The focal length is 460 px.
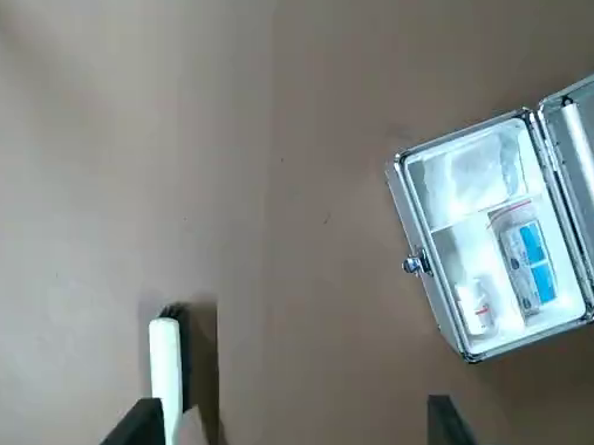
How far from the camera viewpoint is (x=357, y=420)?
0.616 meters

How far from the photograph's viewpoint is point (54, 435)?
2.134ft

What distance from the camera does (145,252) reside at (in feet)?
2.084

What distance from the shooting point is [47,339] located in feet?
2.128

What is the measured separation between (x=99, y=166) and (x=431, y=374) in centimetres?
53.8

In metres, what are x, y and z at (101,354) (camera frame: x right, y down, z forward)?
(-0.273, 0.185, 0.643)

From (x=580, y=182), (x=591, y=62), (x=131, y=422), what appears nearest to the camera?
(x=131, y=422)

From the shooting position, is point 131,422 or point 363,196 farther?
point 363,196

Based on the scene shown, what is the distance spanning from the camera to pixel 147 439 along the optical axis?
0.126 m

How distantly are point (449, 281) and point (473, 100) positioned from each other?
10.04 inches

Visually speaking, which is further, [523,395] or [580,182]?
[523,395]

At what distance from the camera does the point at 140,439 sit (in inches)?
4.79

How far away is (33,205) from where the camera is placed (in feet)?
2.121

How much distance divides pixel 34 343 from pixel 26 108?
0.326 metres

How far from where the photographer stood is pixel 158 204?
633 mm

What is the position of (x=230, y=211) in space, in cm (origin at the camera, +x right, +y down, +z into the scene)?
(-9.0, -1.5, 62.5)

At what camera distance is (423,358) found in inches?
23.89

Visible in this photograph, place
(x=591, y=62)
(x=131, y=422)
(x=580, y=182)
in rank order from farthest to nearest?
(x=591, y=62) → (x=580, y=182) → (x=131, y=422)

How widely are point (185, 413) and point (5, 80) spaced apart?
0.521 metres

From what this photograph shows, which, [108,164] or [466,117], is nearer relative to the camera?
[466,117]

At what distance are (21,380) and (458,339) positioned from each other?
0.599 metres

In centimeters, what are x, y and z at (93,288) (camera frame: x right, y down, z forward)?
(-28.2, 9.3, 64.2)

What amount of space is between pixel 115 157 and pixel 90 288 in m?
0.185
